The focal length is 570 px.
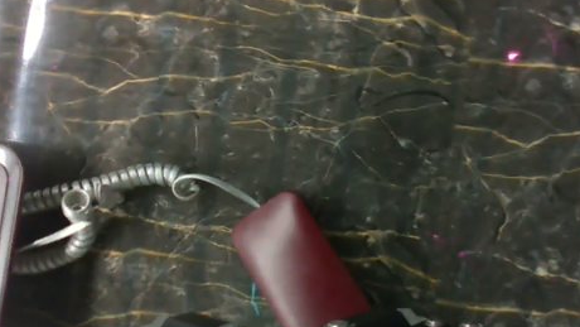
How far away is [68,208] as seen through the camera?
30.5 centimetres

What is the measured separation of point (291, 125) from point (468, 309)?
0.15m

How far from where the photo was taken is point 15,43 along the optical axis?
35.0 cm

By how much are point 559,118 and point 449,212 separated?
0.278 feet

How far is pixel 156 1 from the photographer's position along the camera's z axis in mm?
345

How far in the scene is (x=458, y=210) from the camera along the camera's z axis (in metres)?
0.34

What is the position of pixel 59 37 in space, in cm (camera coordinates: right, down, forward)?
(-14.0, -7.7, 34.8)

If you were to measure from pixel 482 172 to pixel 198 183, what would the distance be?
170mm

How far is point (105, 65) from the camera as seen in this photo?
348 mm

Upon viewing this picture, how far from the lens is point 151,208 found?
0.35m

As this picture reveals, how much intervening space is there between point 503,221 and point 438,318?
0.07 meters

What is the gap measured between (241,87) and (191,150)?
0.05 metres

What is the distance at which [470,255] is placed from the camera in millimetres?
340

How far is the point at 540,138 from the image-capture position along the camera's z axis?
0.34 m

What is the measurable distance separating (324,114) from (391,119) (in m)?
0.04

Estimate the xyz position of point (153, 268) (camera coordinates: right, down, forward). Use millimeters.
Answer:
(-83, 64, 349)

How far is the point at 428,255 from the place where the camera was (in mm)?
341

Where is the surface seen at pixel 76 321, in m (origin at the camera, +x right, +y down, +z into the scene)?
(-0.130, 0.096, 0.352)
